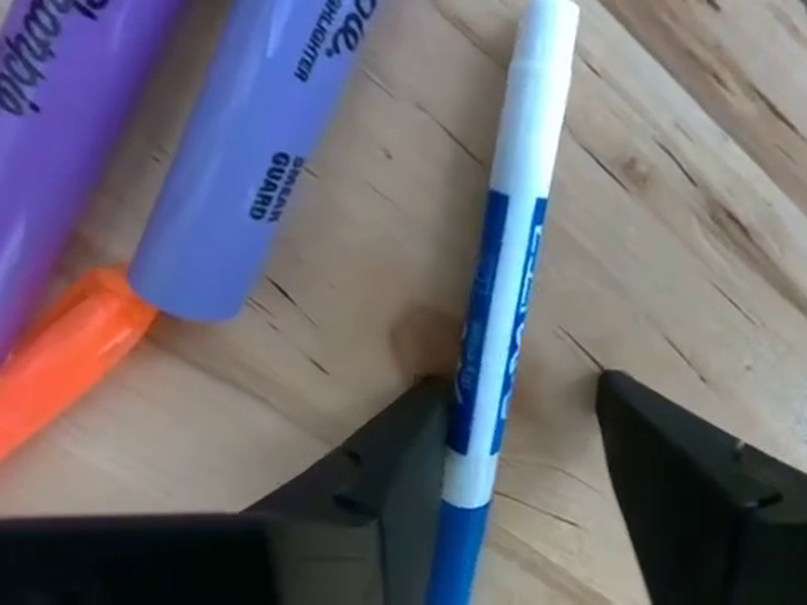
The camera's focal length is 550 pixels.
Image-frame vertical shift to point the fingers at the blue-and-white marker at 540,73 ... Up.
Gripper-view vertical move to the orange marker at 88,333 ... Up.
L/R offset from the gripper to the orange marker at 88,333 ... 7 centimetres to the left.
